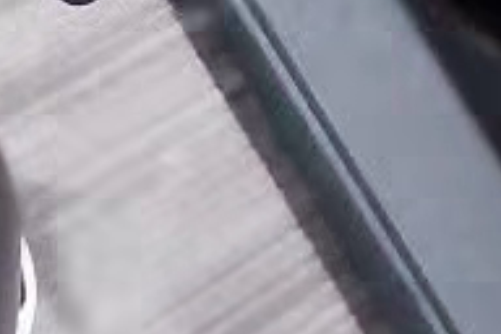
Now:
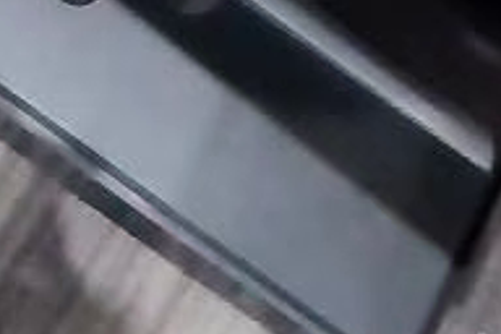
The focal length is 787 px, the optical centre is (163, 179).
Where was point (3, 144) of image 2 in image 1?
[350, 322]
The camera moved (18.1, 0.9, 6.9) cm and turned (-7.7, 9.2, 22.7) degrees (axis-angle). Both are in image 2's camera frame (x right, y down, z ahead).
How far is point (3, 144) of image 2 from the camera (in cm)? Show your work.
In image 1: (350, 322)
Lens distortion: small
Without the rotation = (350, 322) rotated by (7.7, -9.2, -22.7) degrees = (241, 159)
Parallax in x = 241 - 3 = 238 px
Pixels from centre = 241 - 163 = 78 px
Depth = (focal length · move right - pixels from centre · move ahead) / parallax = (787 · 18.1 - 78 · 6.9) / 238 = (14244.7 - 538.2) / 238 = 13706.5 / 238 = 57.6 cm
